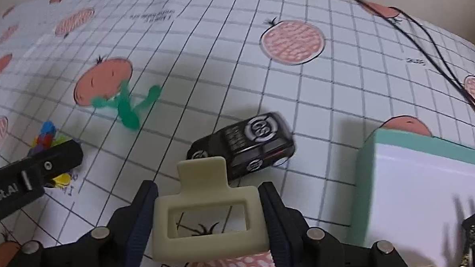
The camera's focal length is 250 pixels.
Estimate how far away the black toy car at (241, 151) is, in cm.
15.5
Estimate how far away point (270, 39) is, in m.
0.229
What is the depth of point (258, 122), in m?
0.150
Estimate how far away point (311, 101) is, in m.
0.184
